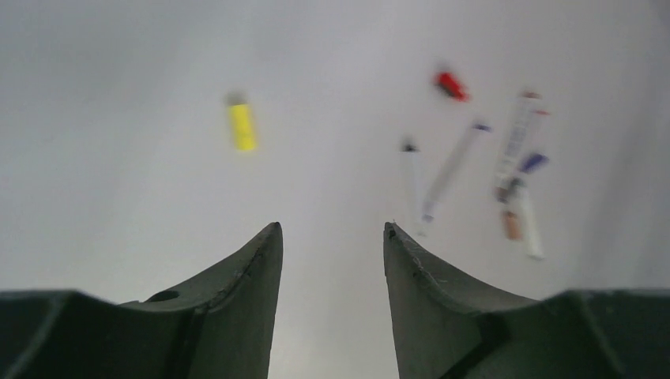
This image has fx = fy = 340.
Q: Is the gap between the camera and pixel (x=159, y=72) smaller than 44 cm? Yes or no?
A: yes
Q: How far does the camera sit from pixel (x=114, y=316) in cm?
A: 4.0 cm or so.
Q: Estimate how far from the lens pixel (x=494, y=234) is. In cm, please.
A: I'd estimate 36.3 cm.
Q: Does pixel (x=266, y=153) lie beyond 43 cm of the camera? Yes or no?
A: no
Q: What's the depth to pixel (x=153, y=62) in cm?
A: It's about 20.5 cm away.
